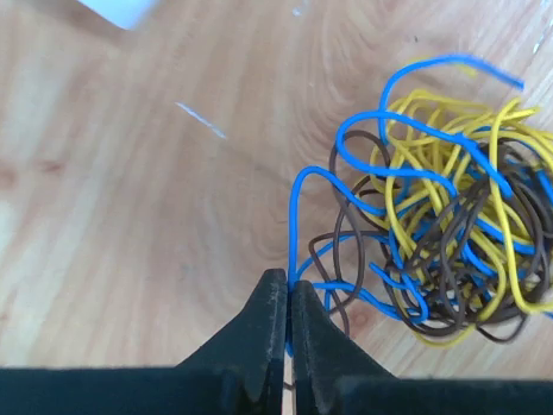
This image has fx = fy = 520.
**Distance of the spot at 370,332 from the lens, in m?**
It's 0.218 m away.

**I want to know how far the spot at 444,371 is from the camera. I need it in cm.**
Around 22.0 cm.

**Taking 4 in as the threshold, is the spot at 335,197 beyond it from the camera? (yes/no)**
Yes.

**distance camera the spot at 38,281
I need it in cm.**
I'd say 22.7 cm.

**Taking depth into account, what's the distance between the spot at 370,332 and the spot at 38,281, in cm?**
Approximately 14.7 cm.

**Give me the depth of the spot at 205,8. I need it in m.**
It's roughly 0.191 m from the lens.

